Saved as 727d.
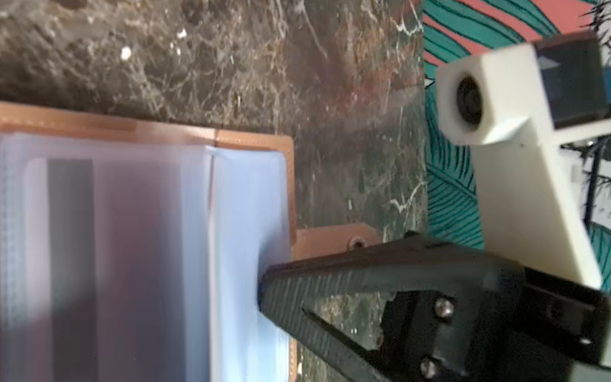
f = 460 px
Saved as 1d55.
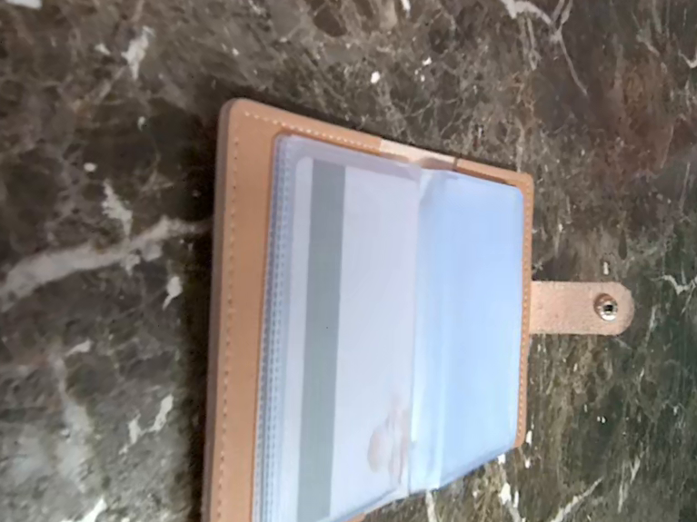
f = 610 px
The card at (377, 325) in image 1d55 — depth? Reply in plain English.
Around 6.8 inches.
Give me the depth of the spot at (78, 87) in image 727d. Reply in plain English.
Close to 4.2 inches.
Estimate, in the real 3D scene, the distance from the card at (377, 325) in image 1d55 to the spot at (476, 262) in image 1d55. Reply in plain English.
Around 2.1 inches, point to point.
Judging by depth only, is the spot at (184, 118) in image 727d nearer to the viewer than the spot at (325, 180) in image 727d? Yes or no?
yes
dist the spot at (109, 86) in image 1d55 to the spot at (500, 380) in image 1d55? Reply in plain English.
It comes to 6.5 inches.
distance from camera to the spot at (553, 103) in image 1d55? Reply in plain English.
Roughly 11.1 inches.
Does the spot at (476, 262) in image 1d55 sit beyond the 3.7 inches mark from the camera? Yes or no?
yes
